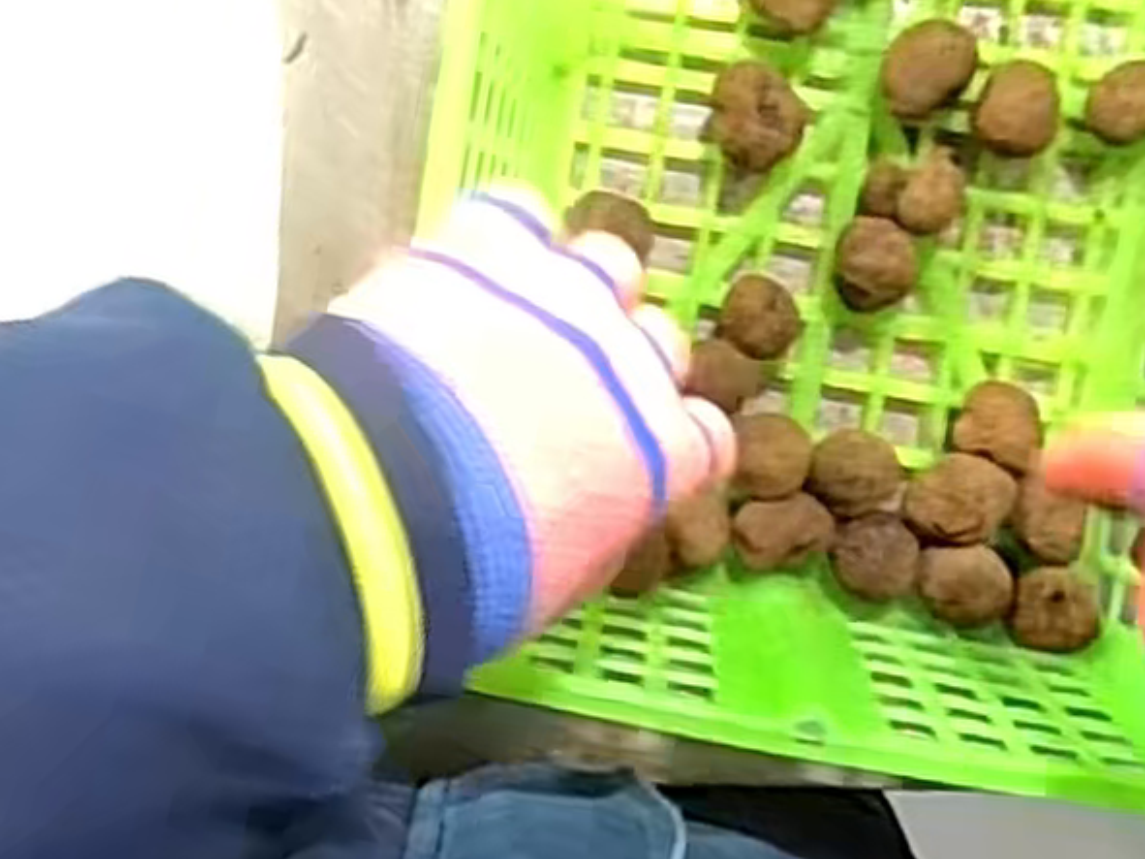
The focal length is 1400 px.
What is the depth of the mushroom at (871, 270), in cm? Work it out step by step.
Edge pixels: (871, 216), (871, 313)
Physical span ≈ 2.8 cm
Span in pixels = 313 − 216 = 97 px
Depth = focal length × physical span ÷ span in pixels = 1400 × 2.8 ÷ 97 = 40.4 cm
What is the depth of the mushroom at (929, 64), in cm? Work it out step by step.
Edge pixels: (927, 19), (927, 118)
Physical span ≈ 2.8 cm
Span in pixels = 118 − 19 = 99 px
Depth = focal length × physical span ÷ span in pixels = 1400 × 2.8 ÷ 99 = 39.6 cm
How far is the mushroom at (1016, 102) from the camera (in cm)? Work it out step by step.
Edge pixels: (1015, 59), (1015, 157)
Physical span ≈ 2.8 cm
Span in pixels = 157 − 59 = 98 px
Depth = focal length × physical span ÷ span in pixels = 1400 × 2.8 ÷ 98 = 40.0 cm
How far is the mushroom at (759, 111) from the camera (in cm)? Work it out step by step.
Edge pixels: (758, 62), (758, 174)
Physical span ≈ 3.2 cm
Span in pixels = 174 − 62 = 112 px
Depth = focal length × physical span ÷ span in pixels = 1400 × 3.2 ÷ 112 = 40.0 cm
